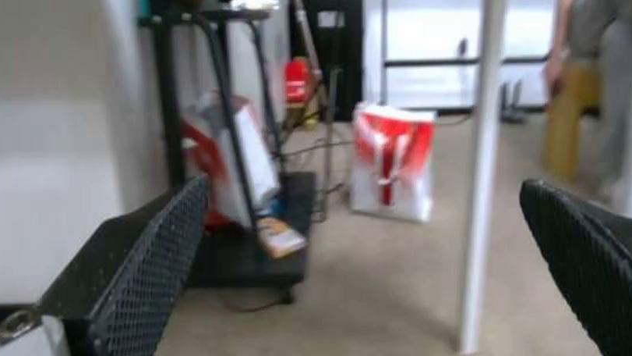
From this photo, how wide is the red-and-white lobster-print bag at (393, 138), in feet? A rough figure will do.
1
What's the camera's distance to the red-and-white lobster-print bag at (393, 138), in feet? A rough figure will do.
4
